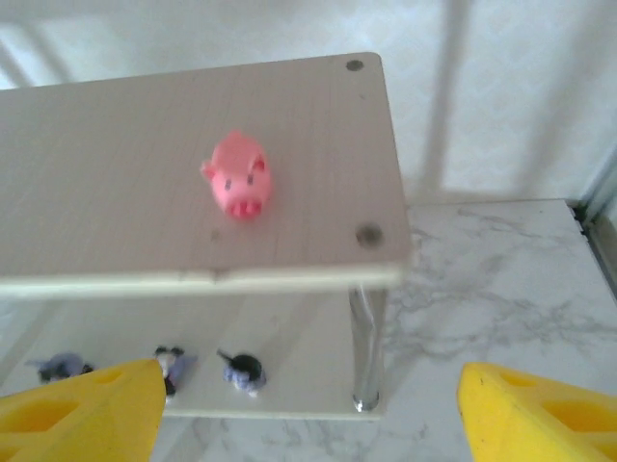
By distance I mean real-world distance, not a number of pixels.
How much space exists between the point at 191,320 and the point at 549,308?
47.7cm

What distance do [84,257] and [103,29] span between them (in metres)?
0.348

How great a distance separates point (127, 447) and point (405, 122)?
0.503m

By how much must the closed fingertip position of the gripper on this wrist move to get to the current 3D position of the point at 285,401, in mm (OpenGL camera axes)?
(-25, -148, -320)

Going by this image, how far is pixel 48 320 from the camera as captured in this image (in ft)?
1.682

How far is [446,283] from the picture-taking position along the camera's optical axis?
54.7cm

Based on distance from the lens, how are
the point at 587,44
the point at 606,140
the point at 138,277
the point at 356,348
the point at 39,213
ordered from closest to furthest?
1. the point at 138,277
2. the point at 39,213
3. the point at 356,348
4. the point at 587,44
5. the point at 606,140

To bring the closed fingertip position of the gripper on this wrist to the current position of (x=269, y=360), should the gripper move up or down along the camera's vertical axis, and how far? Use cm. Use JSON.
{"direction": "down", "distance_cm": 11.2}

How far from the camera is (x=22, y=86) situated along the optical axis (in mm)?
486

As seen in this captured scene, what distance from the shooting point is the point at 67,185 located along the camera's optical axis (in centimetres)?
23.7

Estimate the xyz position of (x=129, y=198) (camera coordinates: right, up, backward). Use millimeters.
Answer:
(-105, 21, -223)

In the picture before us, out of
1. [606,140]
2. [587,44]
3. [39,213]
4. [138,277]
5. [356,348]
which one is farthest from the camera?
[606,140]

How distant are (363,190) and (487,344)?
38.8cm

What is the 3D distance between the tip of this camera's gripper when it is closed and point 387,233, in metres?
0.105

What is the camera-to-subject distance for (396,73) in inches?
17.80

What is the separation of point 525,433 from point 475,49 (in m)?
0.461

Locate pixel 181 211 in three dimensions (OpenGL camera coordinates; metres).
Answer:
(-0.070, 0.013, -0.210)

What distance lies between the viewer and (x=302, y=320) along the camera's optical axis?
46.9cm

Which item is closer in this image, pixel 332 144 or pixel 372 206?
pixel 372 206

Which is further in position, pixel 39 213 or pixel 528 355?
pixel 528 355

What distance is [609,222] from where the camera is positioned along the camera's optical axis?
0.584 m

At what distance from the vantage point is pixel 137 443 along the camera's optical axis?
0.081m

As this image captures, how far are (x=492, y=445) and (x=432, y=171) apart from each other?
1.779 feet

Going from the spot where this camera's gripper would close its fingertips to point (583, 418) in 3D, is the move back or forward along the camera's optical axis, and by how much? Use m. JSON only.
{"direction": "back", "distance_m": 0.023}

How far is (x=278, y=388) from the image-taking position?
423mm

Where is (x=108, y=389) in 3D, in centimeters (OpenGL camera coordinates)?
(-3.9, -3.0, -7.4)
